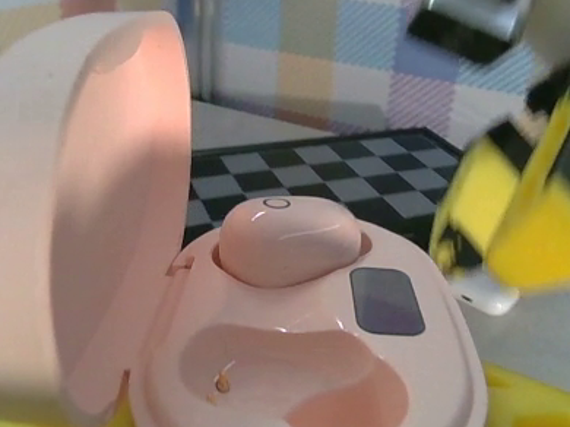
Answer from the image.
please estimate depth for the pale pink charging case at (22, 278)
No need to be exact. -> 4 cm.
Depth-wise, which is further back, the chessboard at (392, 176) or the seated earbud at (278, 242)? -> The chessboard.
